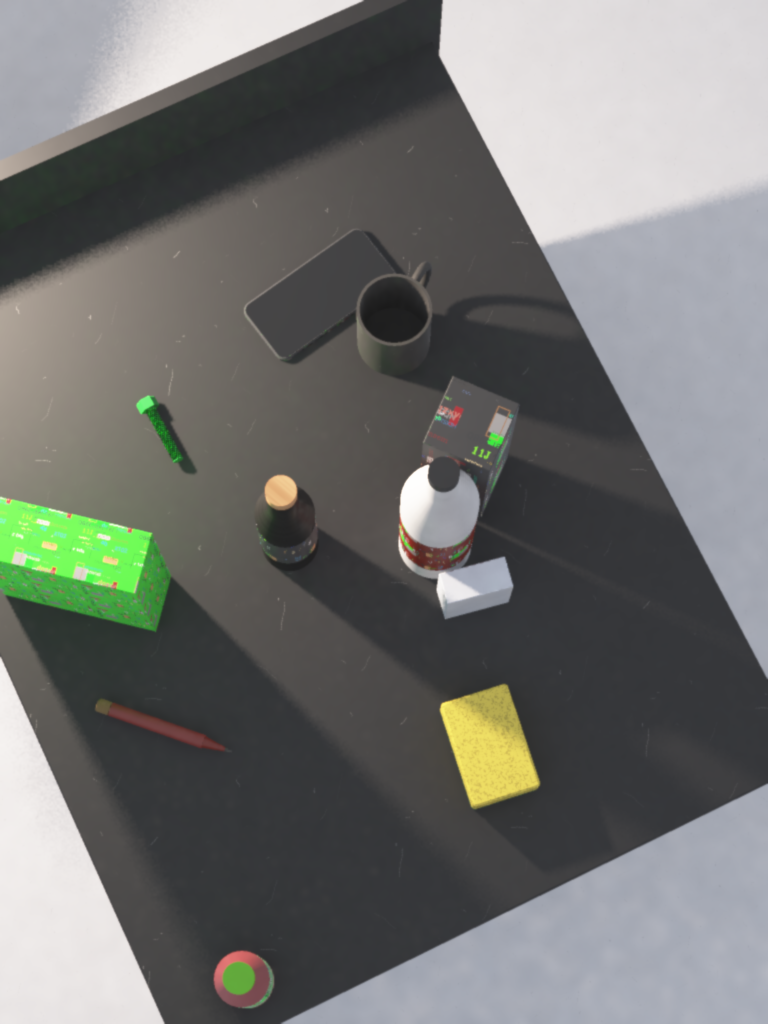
### How far is the sponge near column 489, row 746 to the bottle near column 286, row 524? (in m) Leave out the unit.
0.31

### At what distance from the camera does the box near column 81, row 565 appear? (in m) Leave out the unit.
2.08

### Checking: how far is the box near column 81, row 565 from point column 554, row 126? (in m) Leave out the unit.
1.50

### Let me know the depth of the sponge near column 489, row 746. (in m) Leave out the unit.
2.21

### Work out how far the bottle near column 286, row 524 is from the camera's viewpoint. (in m) Leave out the unit.
2.13

